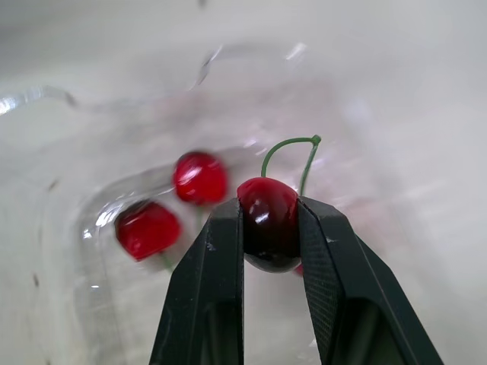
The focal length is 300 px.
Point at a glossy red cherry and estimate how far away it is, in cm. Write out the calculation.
Position in the image: (200, 182)
Edge pixels: (173, 178), (227, 178)
Apparent span = 227 - 173 = 54 px
Real span ≈ 3.0 cm
Depth = focal length · real span / apparent span = 300 · 3.0 / 54 = 16.7 cm
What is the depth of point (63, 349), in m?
0.153
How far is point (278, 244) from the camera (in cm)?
8.9
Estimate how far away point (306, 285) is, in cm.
8.2
